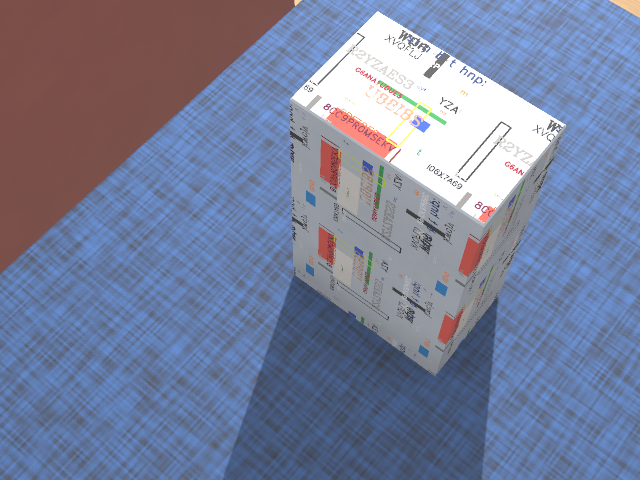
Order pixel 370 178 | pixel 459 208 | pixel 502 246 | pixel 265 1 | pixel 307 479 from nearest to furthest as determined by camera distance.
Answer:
1. pixel 459 208
2. pixel 370 178
3. pixel 502 246
4. pixel 307 479
5. pixel 265 1

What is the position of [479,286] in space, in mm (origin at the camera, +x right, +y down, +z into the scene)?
(75, 22, 462)

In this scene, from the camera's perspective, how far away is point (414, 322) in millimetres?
487

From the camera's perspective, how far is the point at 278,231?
56.1 cm

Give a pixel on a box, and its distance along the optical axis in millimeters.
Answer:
(412, 187), 392 millimeters

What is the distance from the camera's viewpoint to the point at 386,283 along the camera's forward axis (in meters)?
0.475

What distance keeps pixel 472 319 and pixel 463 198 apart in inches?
5.58

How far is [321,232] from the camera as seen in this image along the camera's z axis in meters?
0.481

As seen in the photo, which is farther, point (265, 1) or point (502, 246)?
point (265, 1)

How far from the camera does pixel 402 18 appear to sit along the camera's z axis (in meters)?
0.637

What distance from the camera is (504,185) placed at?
0.386m

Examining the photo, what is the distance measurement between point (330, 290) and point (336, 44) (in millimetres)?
179

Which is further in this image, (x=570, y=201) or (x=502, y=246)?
(x=570, y=201)

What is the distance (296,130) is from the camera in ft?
1.382

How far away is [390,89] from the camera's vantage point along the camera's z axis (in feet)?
1.338

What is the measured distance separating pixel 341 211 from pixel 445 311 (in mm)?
67

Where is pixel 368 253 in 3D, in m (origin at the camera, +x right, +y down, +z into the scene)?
(0.023, 0.006, 0.464)

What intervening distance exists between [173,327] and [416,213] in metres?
0.183
